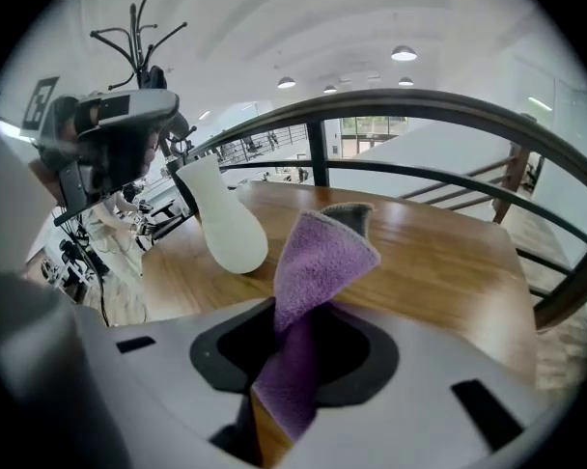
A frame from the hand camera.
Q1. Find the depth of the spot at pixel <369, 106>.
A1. 30.3 centimetres.

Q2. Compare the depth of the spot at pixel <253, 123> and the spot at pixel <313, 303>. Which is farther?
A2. The spot at pixel <253, 123>.

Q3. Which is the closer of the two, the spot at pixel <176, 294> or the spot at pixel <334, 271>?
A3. The spot at pixel <334, 271>.

